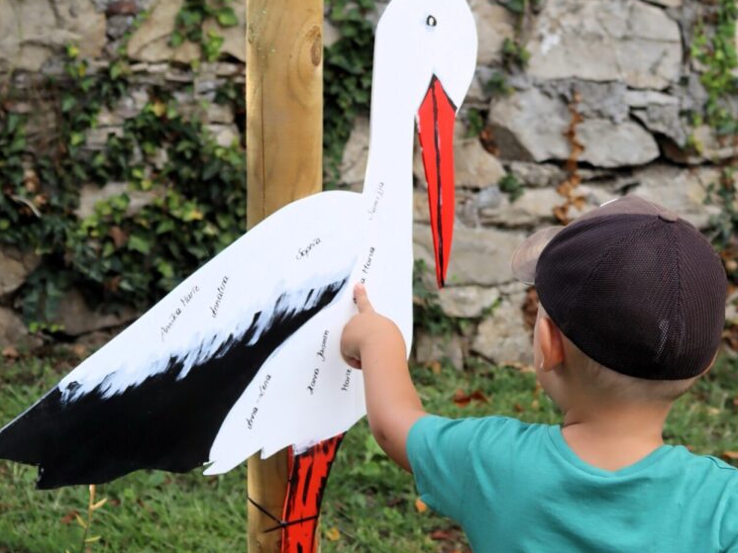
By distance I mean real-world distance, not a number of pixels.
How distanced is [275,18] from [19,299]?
2552 millimetres

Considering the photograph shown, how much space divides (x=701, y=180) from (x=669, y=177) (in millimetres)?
145

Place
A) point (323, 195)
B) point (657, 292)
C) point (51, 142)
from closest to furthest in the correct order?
point (657, 292) < point (323, 195) < point (51, 142)

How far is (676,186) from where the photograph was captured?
4500 mm

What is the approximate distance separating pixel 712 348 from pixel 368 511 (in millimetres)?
2011

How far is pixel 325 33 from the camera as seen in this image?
3984 mm

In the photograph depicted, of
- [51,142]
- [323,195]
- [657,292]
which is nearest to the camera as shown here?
[657,292]

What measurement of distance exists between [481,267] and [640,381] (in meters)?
3.04

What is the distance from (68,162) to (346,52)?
1086 mm

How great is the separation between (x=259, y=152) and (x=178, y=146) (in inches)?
87.6

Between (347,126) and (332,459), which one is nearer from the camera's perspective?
(332,459)

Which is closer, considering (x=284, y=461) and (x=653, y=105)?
(x=284, y=461)

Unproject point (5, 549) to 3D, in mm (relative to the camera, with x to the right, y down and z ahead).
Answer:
(-941, 708, 2818)

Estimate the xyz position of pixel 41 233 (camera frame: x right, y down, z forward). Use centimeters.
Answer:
(-117, -15, 386)

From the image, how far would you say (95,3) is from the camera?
12.6ft

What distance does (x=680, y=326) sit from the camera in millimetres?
1224

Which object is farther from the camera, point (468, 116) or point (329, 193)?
point (468, 116)

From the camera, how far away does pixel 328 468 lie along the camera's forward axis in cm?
186

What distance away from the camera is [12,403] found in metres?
3.48

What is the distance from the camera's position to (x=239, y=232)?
4.06 meters

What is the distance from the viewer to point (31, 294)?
12.8ft

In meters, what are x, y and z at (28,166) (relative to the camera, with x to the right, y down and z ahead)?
(-1.21, -0.39, 3.85)

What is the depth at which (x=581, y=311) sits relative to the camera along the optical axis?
4.08 feet
